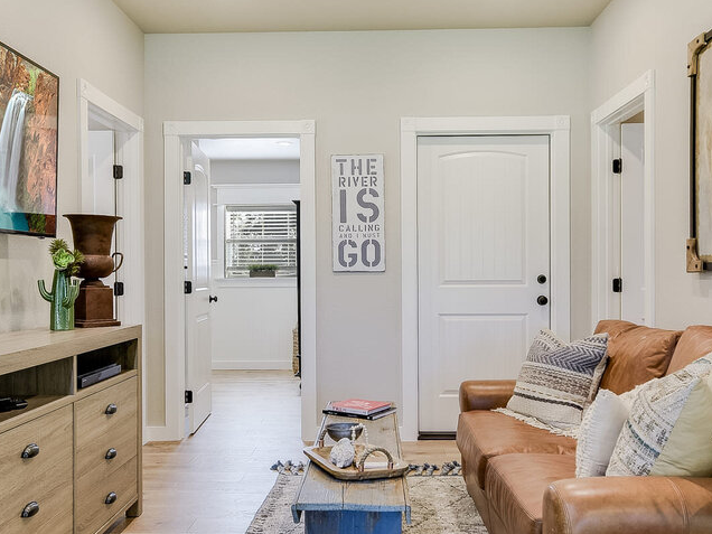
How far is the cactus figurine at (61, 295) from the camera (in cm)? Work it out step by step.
Edge pixels: (58, 268), (58, 330)
Actual size: about 24.9 cm
Apparent size = 330 - 268 = 62 px
Focal length: about 710 px
Depth = focal length * actual size / apparent size = 710 * 24.9 / 62 = 285.1 cm
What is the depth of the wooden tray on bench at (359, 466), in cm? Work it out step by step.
Edge pixels: (316, 465), (404, 462)
Actual size: about 26.9 cm
Apparent size = sqrt((404 - 316)^2 + (465 - 462)^2) = 88 px
Depth = focal length * actual size / apparent size = 710 * 26.9 / 88 = 217.0 cm
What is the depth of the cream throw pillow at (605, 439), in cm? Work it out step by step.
Edge pixels: (614, 392), (580, 478)
Actual size: about 27.1 cm
Apparent size = sqrt((614 - 580)^2 + (478 - 392)^2) = 92 px
Depth = focal length * actual size / apparent size = 710 * 27.1 / 92 = 209.1 cm
